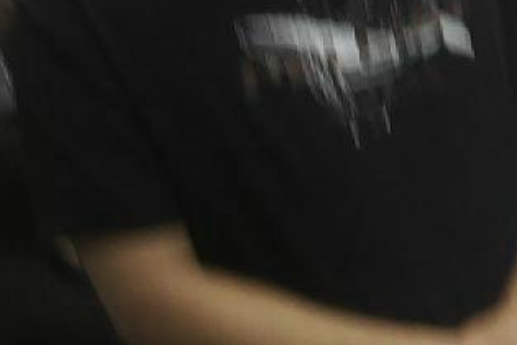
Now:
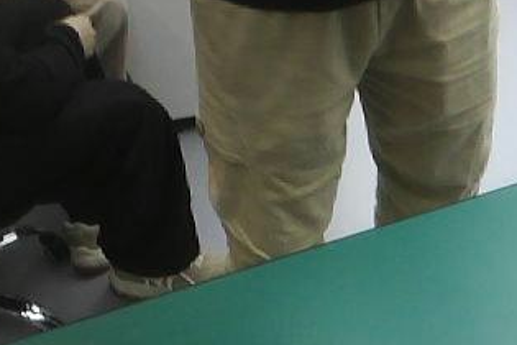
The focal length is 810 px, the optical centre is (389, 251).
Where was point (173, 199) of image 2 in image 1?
out of view
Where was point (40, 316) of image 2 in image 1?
out of view
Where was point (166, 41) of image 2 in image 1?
out of view
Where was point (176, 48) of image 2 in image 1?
out of view
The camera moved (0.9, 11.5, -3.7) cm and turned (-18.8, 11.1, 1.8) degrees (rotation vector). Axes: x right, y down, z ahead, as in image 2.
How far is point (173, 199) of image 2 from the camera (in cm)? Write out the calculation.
Same point in image 1: out of view, so can't triangulate
Depth by eye ≈ 156.2 cm
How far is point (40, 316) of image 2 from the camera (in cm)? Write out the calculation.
Same point in image 1: out of view, so can't triangulate
Depth by eye ≈ 175.0 cm
